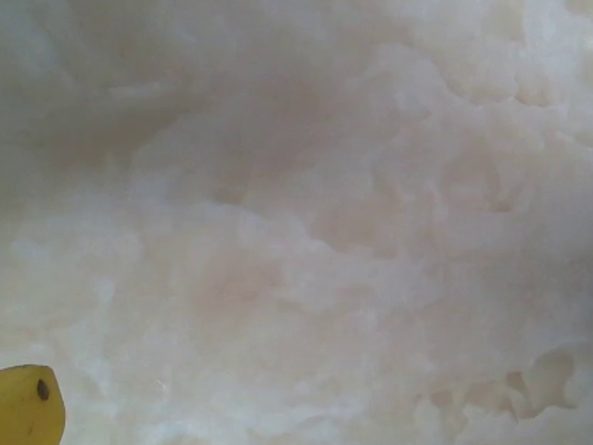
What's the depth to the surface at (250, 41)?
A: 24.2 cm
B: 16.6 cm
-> B
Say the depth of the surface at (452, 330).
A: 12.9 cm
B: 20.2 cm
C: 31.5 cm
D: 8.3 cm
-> B
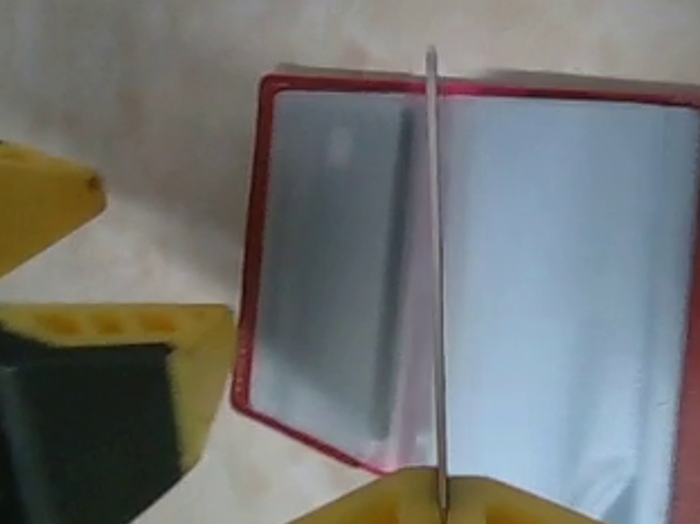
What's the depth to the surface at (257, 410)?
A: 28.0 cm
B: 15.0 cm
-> A
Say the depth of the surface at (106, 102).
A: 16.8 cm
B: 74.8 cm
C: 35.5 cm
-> C
